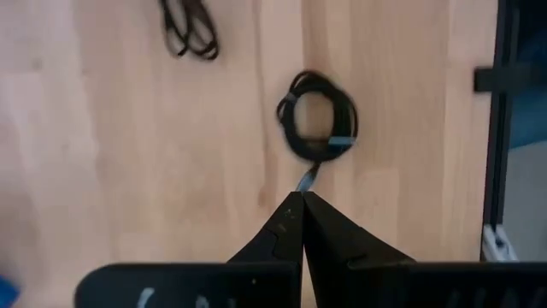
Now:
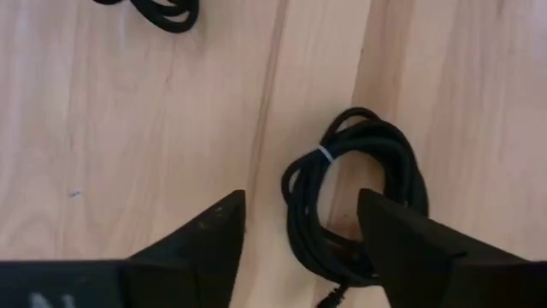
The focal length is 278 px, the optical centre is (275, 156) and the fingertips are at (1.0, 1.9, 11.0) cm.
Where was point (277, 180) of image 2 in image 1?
[275, 115]
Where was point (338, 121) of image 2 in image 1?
[297, 78]
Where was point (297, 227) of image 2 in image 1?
[289, 135]
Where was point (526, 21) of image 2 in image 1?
out of view
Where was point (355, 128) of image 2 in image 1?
[302, 81]
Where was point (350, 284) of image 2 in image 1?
[322, 160]
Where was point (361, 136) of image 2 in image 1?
[306, 84]
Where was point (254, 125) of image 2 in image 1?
[257, 93]
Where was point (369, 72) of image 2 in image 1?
[309, 44]
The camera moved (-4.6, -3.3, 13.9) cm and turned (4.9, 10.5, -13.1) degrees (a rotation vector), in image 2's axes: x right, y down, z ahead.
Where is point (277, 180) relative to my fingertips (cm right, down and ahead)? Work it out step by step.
Match in image 1: (275, 115)
Lens distortion: small
Without the rotation = (275, 115) rotated by (-4.9, -10.5, 13.1) degrees = (231, 134)
Shift in x = 231 - 277 = -46 px
Pixels from centre = 231 - 275 = -44 px
Depth = (focal length * move right - pixels from centre * move ahead) / shift = (278 * (-4.6) - (-44) * 13.9) / (-46) = (-1278.8 - (-611.6)) / (-46) = -667.2 / (-46) = 14.5 cm
Right of the camera = (x - centre x) * depth / focal length = (277 - 275) * 14.5 / 278 = 0.1 cm
Down from the camera = (y - centre y) * depth / focal length = (180 - 156) * 14.5 / 278 = 1.3 cm
Offset = (right, down, depth) - fingertips = (0.1, 1.3, 14.5) - (1.0, 1.9, 11.0) = (-0.9, -0.6, 3.5) cm
Would closing now pinch that exact spot? no
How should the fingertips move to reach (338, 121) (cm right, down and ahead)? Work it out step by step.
Match in image 1: (297, 78)
Lens distortion: small
Without the rotation = (297, 78) rotated by (-4.9, -10.5, 13.1) degrees = (260, 104)
Shift in x = 260 - 338 = -78 px
Pixels from centre = 260 - 275 = -15 px
Depth = (focal length * move right - pixels from centre * move ahead) / shift = (278 * (-4.6) - (-15) * 13.9) / (-78) = (-1278.8 - (-208.5)) / (-78) = -1070.3 / (-78) = 13.7 cm
Right of the camera = (x - centre x) * depth / focal length = (338 - 275) * 13.7 / 278 = 3.1 cm
Down from the camera = (y - centre y) * depth / focal length = (121 - 156) * 13.7 / 278 = -1.7 cm
Offset = (right, down, depth) - fingertips = (3.1, -1.7, 13.7) - (1.0, 1.9, 11.0) = (2.1, -3.6, 2.7) cm
Would closing now pinch that exact spot? no
